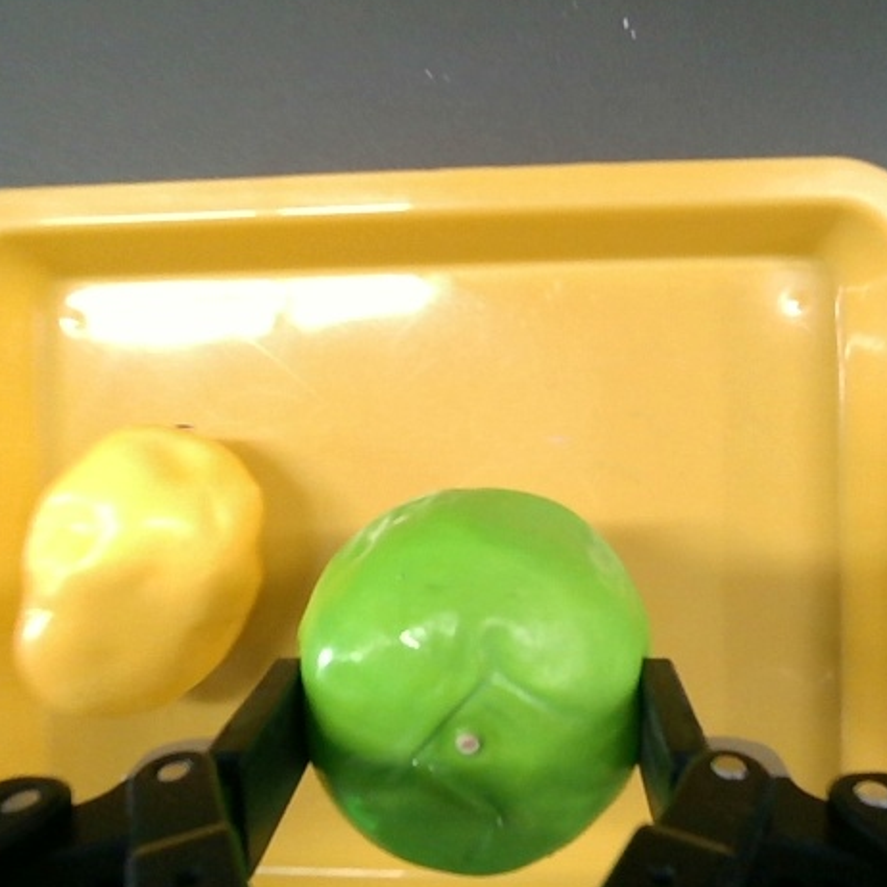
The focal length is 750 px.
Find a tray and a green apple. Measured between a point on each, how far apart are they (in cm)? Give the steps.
Tray: at (695, 350), depth ~ 25.6 cm
Green apple: at (477, 628), depth ~ 12.8 cm
Difference across the image ~ 9.4 cm
Depth difference = 25.6 - 12.8 = 12.8 cm
Straight-line distance = sqrt(difference across the image**2 + depth difference**2) = sqrt(9.4**2 + 12.8**2) = 15.9 cm
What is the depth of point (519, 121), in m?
0.260
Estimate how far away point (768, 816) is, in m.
0.102
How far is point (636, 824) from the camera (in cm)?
25.8
